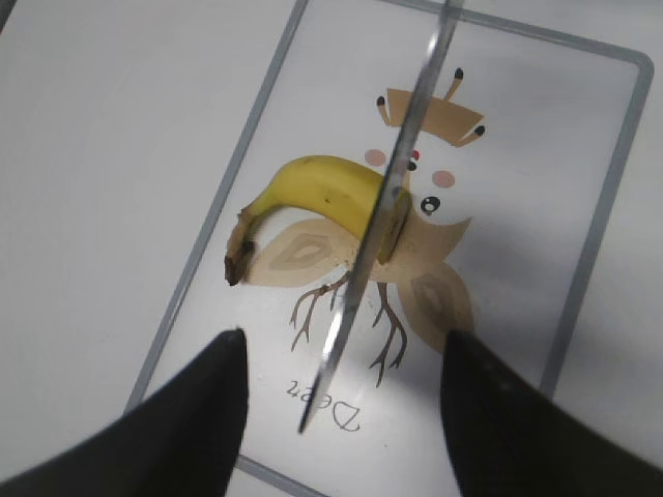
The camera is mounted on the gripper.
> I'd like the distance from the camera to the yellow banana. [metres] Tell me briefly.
0.278 m, roughly.
